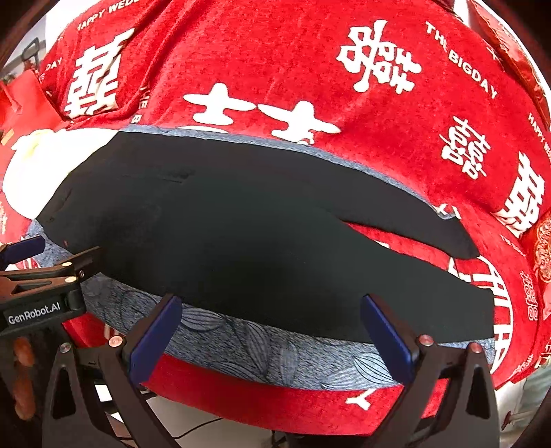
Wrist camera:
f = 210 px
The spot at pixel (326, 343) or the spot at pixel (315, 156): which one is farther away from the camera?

The spot at pixel (315, 156).

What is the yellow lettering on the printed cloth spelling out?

The lettering is white, not yellow.

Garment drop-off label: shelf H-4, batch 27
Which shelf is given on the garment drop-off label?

The label gives shelf H-4.

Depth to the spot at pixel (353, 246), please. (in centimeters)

About 21.7 centimeters.

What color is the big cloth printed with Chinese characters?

The big cloth is red.

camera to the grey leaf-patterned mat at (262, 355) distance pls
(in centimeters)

About 16.2 centimeters.

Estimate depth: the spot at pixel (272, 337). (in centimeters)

About 16.9 centimeters.

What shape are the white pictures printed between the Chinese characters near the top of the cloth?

Airplane shapes

